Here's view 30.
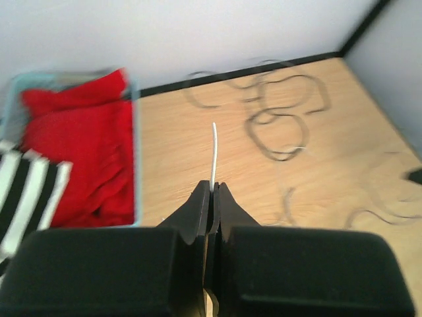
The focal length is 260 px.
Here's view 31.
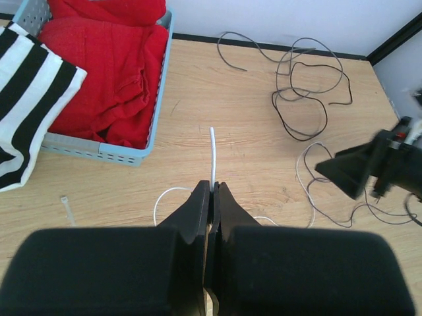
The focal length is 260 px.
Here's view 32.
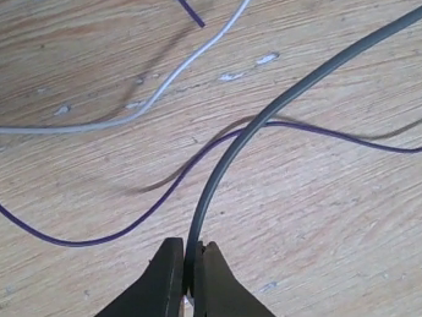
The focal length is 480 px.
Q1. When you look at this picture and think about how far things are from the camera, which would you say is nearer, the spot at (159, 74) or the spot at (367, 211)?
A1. the spot at (159, 74)

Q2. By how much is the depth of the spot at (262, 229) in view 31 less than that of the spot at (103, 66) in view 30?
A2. 0.477 meters

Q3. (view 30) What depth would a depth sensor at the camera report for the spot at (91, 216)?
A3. 0.418 meters

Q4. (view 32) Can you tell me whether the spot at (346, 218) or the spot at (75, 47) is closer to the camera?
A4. the spot at (75, 47)

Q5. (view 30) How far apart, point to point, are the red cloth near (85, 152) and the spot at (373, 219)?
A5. 0.606 meters

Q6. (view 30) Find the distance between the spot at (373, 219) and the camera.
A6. 0.557 meters

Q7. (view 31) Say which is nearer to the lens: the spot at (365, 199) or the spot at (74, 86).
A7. the spot at (74, 86)

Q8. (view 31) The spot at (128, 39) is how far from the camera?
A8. 0.423 meters

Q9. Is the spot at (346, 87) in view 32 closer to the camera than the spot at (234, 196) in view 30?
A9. yes

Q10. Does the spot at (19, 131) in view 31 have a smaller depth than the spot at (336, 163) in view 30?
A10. yes

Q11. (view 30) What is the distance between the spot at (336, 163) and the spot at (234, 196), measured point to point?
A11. 0.273 meters

